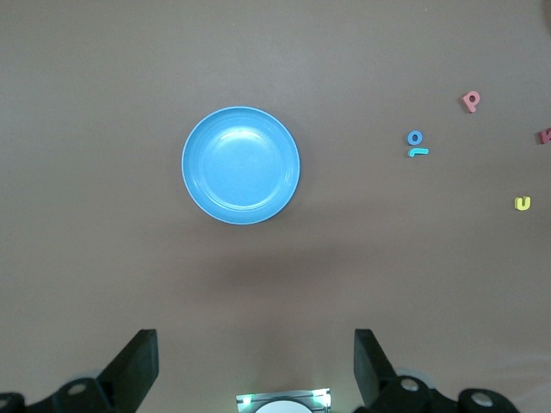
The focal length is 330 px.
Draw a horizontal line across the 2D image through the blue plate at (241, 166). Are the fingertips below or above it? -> Below
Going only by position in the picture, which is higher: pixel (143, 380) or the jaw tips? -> The jaw tips
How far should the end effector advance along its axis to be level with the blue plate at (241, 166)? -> ~42.2cm
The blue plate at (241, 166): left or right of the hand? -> Left
